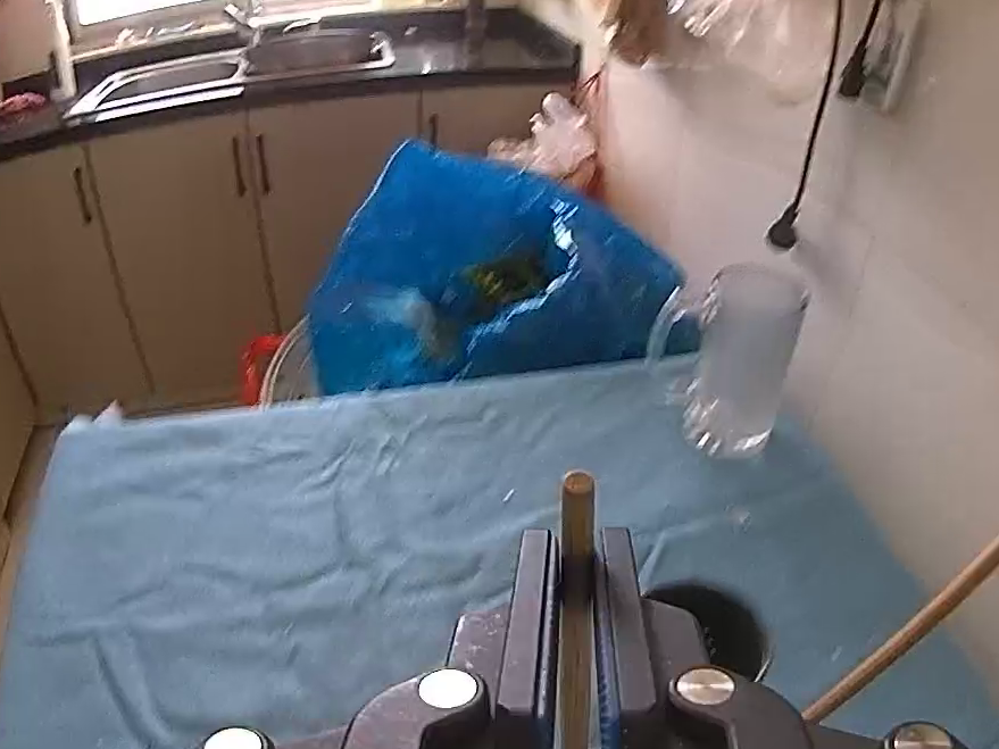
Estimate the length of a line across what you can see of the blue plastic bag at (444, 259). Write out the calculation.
Actual size ≈ 39.1 cm
Edges: (325, 274), (639, 237)
Apparent size = √((639 - 325)² + (274 - 237)²) = 316 px
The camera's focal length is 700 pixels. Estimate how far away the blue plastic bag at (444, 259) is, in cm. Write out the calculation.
Distance from the camera = focal length × actual size / apparent size = 700 × 39.1 / 316 = 86.6 cm
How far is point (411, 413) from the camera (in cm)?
61.4
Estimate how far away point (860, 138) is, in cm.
64.7
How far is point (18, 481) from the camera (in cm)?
130.8
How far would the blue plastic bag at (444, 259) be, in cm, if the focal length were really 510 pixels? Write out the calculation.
Distance from the camera = focal length × actual size / apparent size = 510 × 39.1 / 316 = 63.1 cm
